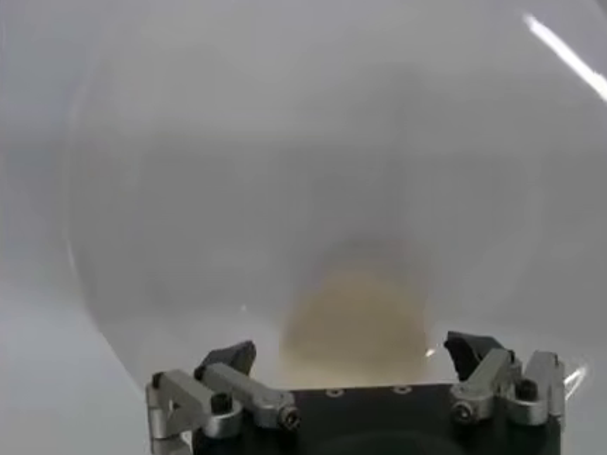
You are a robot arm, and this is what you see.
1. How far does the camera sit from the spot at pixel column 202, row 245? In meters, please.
0.26 meters.
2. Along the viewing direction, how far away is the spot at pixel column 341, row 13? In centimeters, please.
26 centimeters.
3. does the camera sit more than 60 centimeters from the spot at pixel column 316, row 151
No.
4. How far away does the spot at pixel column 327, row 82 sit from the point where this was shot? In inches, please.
10 inches.
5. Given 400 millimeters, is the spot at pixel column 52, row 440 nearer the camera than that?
Yes.
